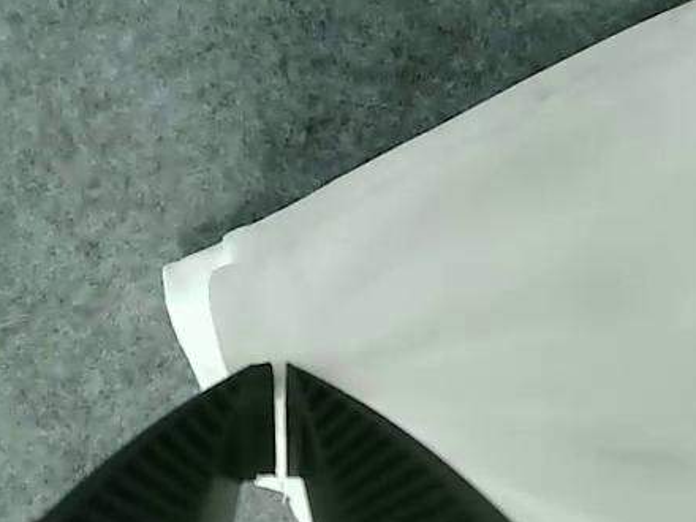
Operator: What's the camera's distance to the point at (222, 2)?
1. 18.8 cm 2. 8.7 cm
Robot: 1
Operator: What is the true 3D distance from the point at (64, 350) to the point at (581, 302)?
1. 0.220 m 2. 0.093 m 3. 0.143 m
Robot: 3
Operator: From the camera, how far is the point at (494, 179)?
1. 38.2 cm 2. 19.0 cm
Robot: 2
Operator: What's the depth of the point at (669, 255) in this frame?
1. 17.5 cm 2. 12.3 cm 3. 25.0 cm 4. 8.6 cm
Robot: 1
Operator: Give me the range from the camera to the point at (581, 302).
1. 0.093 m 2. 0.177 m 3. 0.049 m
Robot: 2
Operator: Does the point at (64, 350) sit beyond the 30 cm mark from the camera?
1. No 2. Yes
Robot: 1
